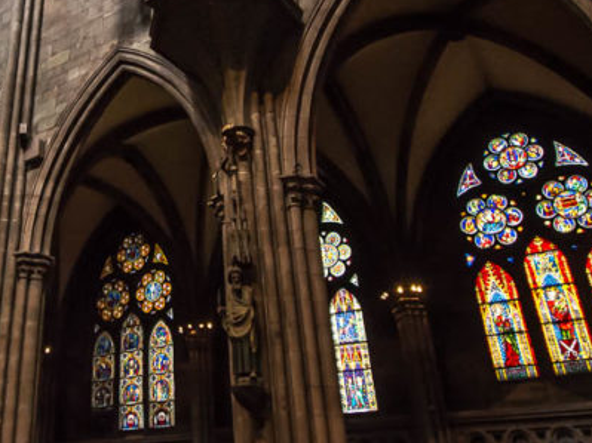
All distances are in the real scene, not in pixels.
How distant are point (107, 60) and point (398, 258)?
20.1 feet

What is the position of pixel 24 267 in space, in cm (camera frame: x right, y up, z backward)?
(-357, -63, -889)

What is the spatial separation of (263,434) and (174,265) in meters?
7.71

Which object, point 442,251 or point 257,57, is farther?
point 442,251

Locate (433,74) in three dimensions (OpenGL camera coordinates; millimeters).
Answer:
(2127, 2421, -12002)

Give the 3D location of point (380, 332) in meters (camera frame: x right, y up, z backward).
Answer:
(1.31, -1.85, -13.17)

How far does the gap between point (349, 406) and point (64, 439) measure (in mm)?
6013

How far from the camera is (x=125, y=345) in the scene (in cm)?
1496

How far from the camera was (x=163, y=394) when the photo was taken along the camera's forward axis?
14.5m

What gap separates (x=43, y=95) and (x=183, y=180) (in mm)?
4241

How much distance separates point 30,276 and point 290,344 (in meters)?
3.92

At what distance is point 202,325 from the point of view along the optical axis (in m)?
13.9

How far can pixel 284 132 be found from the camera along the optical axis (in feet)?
25.2

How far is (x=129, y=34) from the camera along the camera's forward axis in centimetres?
926

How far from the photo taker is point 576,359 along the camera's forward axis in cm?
1196

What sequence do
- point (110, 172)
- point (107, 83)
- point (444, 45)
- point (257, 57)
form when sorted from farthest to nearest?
point (110, 172)
point (444, 45)
point (107, 83)
point (257, 57)

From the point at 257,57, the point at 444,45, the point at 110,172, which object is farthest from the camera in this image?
the point at 110,172

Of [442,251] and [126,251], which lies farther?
[126,251]

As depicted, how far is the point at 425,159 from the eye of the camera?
13.1m

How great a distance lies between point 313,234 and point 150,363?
8.43 m

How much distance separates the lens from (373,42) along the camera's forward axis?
10.2 meters

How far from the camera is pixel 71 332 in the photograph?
15.3 meters
